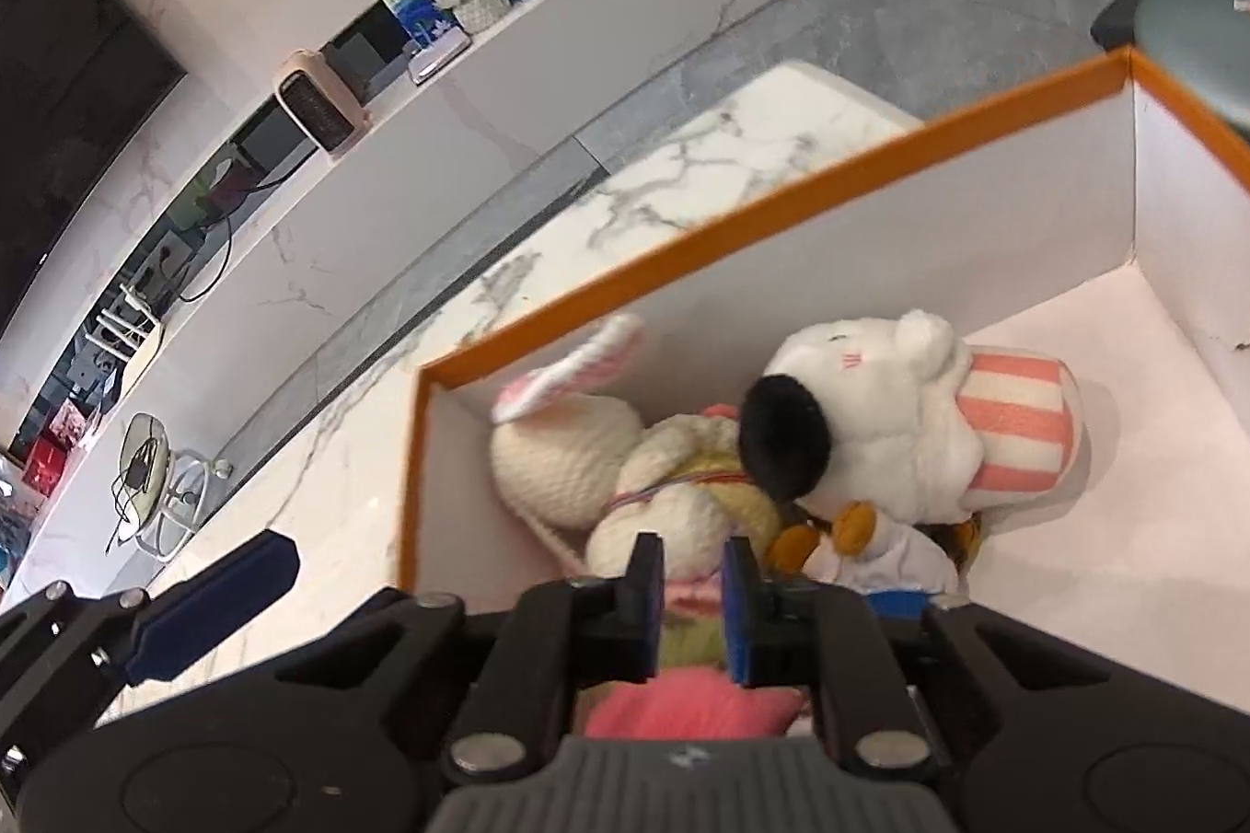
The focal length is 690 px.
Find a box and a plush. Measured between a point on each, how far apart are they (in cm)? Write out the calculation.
Box: pixel (1244, 539), depth ≈ 18.6 cm
Plush: pixel (900, 419), depth ≈ 20.0 cm
Gap in the image plane ≈ 14.5 cm
Depth gap = 20.0 − 18.6 = 1.4 cm
Distance = √(gap in the image plane² + depth gap²) = √(14.5² + 1.4²) = 14.6 cm
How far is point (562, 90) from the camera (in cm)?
136.6
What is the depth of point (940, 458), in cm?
20.1
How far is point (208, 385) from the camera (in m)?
1.37
